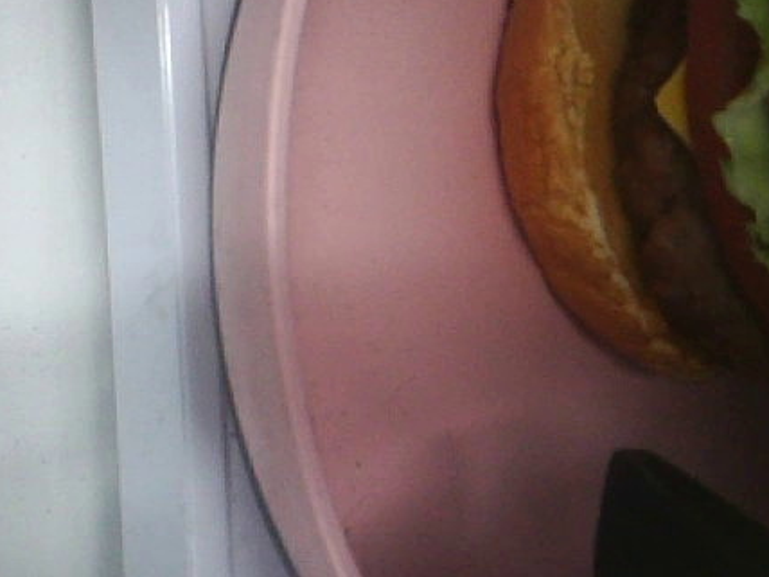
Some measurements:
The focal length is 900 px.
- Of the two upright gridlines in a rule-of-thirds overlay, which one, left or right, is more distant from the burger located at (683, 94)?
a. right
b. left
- b
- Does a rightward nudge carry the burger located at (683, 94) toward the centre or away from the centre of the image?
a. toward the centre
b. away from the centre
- b
